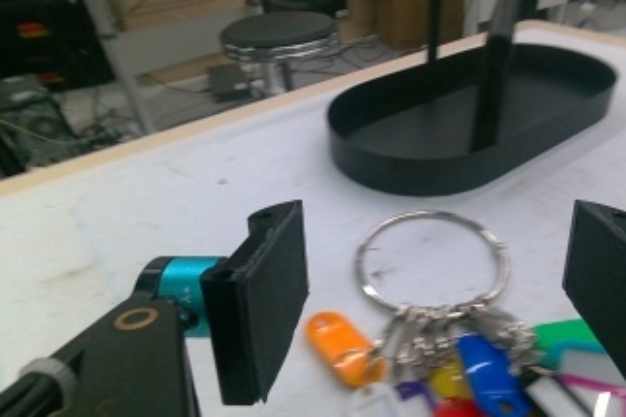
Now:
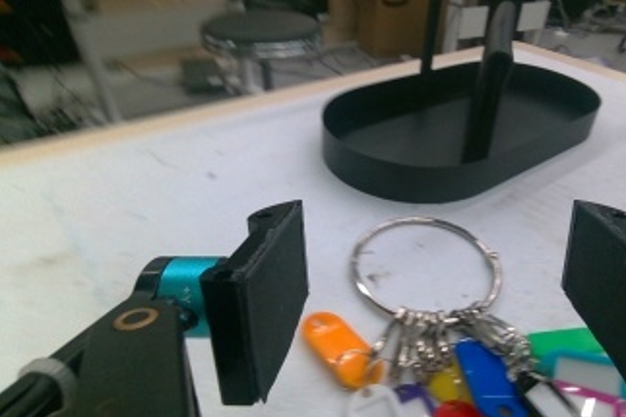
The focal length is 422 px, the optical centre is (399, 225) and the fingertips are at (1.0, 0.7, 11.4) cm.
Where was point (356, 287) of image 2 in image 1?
[360, 285]
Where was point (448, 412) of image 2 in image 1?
[449, 408]
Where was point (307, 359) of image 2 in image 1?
[310, 359]
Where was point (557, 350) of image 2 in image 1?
[563, 342]
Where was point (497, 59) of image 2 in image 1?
[496, 43]
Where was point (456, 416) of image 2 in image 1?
[457, 412]
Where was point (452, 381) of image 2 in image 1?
[453, 377]
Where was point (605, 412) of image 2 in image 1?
[615, 404]
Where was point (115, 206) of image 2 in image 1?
[132, 217]
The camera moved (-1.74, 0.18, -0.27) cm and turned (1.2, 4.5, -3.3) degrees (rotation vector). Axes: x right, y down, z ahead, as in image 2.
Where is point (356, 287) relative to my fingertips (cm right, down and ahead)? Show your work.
Match in image 1: (360, 285)
Lens distortion: small
Without the rotation = (360, 285) rotated by (-1.2, -4.5, 3.3) degrees = (322, 291)
Shift in x = 322 − 356 = -34 px
Pixels from centre = 322 − 399 = -77 px
Depth = (focal length × move right − pixels from centre × move ahead) / shift = (422 × (-1.74) − (-77) × (-0.27)) / (-34) = (-734.28 − 20.79) / (-34) = -755.07 / (-34) = 22.2 cm
Right of the camera = (x − centre x) × depth / focal length = (356 − 399) × 22.2 / 422 = -2.3 cm
Down from the camera = (y − centre y) × depth / focal length = (287 − 225) × 22.2 / 422 = 3.3 cm
From the fingertips = (right, down, depth) − fingertips = (-2.3, 3.3, 22.2) − (1.0, 0.7, 11.4) = (-3.3, 2.6, 10.8) cm
Between the fingers? no
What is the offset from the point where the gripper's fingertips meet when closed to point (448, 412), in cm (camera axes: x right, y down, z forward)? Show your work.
Match in image 1: (449, 408)
Lens distortion: small
Without the rotation = (449, 408) rotated by (-1.2, -4.5, 3.3) degrees = (405, 419)
Shift in x = 405 − 448 = -43 px
Pixels from centre = 405 − 399 = 6 px
Depth = (focal length × move right − pixels from centre × move ahead) / shift = (422 × (-1.74) − 6 × (-0.27)) / (-43) = (-734.28 − (-1.62)) / (-43) = -732.66 / (-43) = 17.0 cm
Right of the camera = (x − centre x) × depth / focal length = (448 − 399) × 17.0 / 422 = 2.0 cm
Down from the camera = (y − centre y) × depth / focal length = (412 − 225) × 17.0 / 422 = 7.5 cm
From the fingertips = (right, down, depth) − fingertips = (2.0, 7.5, 17.0) − (1.0, 0.7, 11.4) = (1.0, 6.8, 5.6) cm
Between the fingers? no
